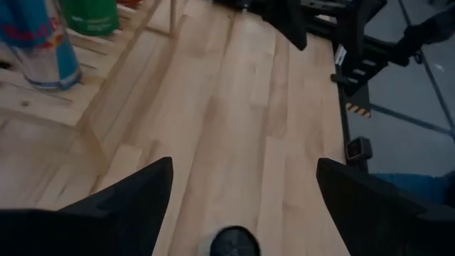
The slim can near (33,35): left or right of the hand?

Left.

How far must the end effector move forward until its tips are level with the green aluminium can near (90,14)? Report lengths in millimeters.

204 mm.

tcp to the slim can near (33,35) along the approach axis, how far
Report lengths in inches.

4.4 in.

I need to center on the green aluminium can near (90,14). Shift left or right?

Left.

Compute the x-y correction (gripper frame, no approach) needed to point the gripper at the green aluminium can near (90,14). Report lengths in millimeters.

175 mm left; 92 mm up.

